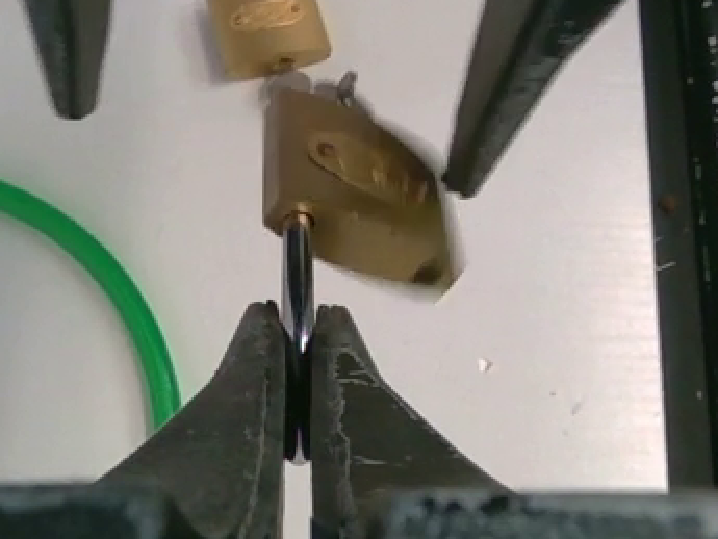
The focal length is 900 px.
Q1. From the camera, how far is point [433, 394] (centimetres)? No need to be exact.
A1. approximately 36 centimetres

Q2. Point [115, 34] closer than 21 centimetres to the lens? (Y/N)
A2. N

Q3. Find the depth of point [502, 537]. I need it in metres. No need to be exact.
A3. approximately 0.03 metres

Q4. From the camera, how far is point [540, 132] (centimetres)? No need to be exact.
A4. approximately 39 centimetres

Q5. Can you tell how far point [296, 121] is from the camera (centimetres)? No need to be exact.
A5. approximately 16 centimetres

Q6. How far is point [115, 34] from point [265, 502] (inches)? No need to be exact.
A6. approximately 14 inches

